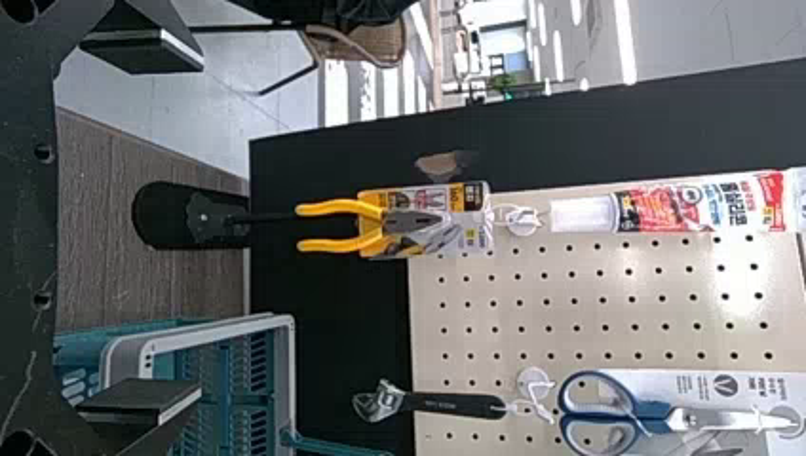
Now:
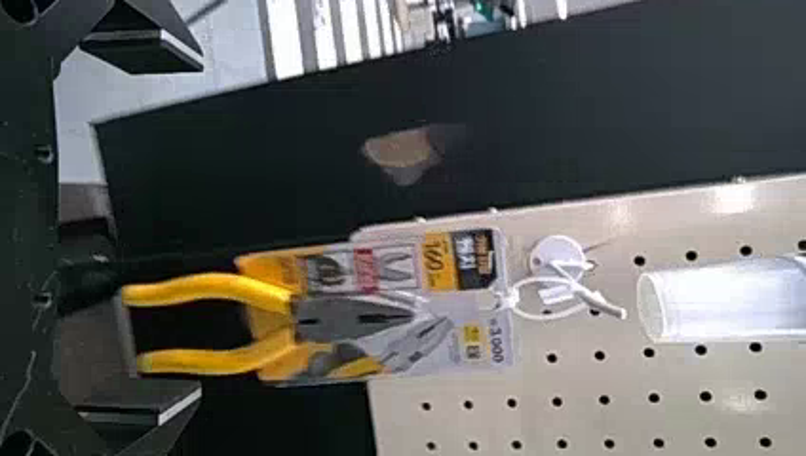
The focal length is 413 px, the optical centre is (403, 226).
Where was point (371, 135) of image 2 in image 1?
[421, 155]
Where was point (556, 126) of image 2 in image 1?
[529, 155]
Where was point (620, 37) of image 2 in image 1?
[566, 109]
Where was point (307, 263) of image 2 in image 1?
[392, 196]
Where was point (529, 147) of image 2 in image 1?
[513, 166]
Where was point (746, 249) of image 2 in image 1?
hidden
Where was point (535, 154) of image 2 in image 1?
[516, 170]
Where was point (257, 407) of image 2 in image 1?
[328, 324]
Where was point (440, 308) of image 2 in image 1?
[455, 220]
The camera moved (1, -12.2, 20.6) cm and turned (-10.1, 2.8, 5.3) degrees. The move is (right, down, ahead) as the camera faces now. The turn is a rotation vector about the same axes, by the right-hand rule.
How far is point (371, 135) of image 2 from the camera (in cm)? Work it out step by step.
In image 1: (421, 155)
Lens distortion: small
Without the rotation = (421, 155) rotated by (10.1, -2.8, -5.3) degrees = (391, 77)
Parallax in y = 77 − 135 = -58 px
Pixels from centre = 77 − 226 = -149 px
Depth = (focal length × move down − pixels from centre × move ahead) / parallax = (413 × (-12.2) − (-149) × 20.6) / (-58) = (-5038.6 − (-3069.4)) / (-58) = -1969.2 / (-58) = 34.0 cm
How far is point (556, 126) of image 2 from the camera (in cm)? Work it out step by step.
In image 1: (529, 155)
Lens distortion: small
Without the rotation = (529, 155) rotated by (10.1, -2.8, -5.3) degrees = (502, 67)
Parallax in y = 67 − 126 = -59 px
Pixels from centre = 67 − 226 = -159 px
Depth = (focal length × move down − pixels from centre × move ahead) / parallax = (413 × (-12.2) − (-159) × 20.6) / (-59) = (-5038.6 − (-3275.4)) / (-59) = -1763.2 / (-59) = 29.9 cm
